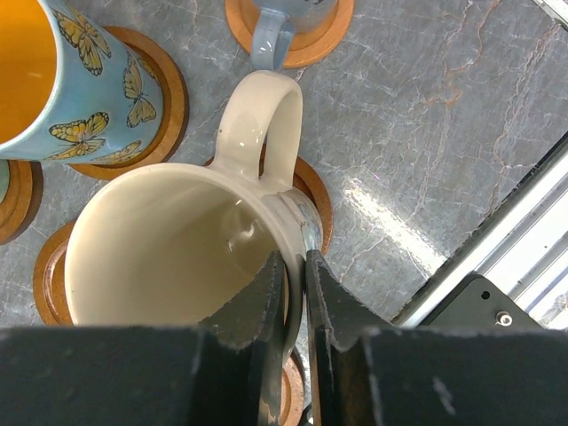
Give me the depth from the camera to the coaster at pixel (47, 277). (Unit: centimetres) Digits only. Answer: 29.7
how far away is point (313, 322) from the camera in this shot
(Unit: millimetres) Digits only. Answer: 82
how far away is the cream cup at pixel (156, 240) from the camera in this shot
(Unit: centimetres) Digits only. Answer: 17.6
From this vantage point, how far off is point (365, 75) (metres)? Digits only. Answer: 0.270
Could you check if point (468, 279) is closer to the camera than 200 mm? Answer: No.
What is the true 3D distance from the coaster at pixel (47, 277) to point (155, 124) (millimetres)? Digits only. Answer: 147
